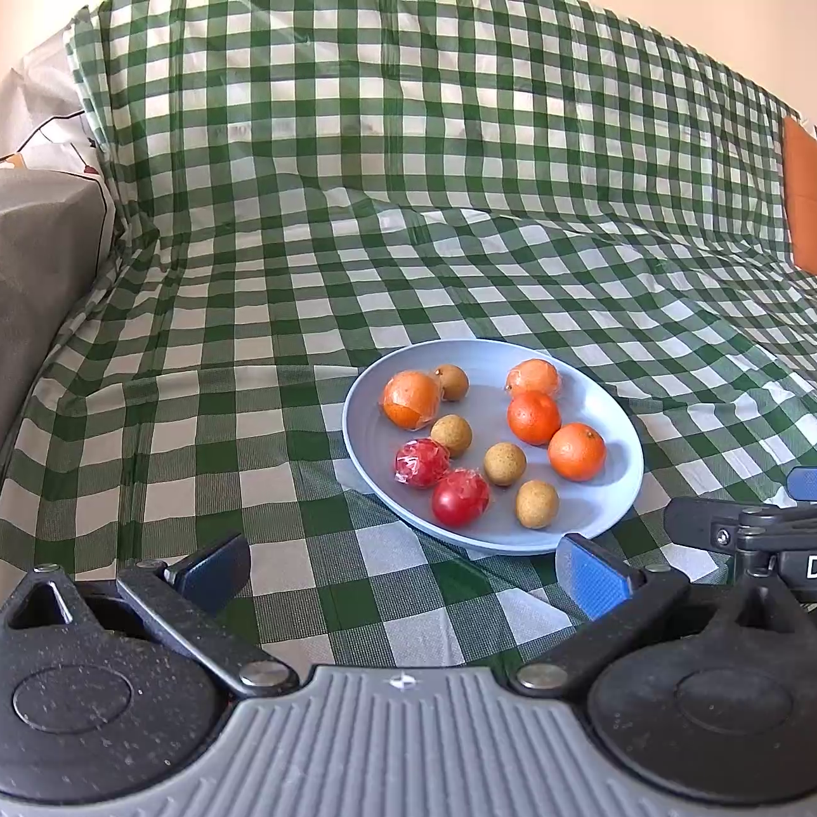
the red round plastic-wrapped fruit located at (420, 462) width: 30mm
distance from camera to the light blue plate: 271mm
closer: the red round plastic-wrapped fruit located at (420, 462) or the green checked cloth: The red round plastic-wrapped fruit
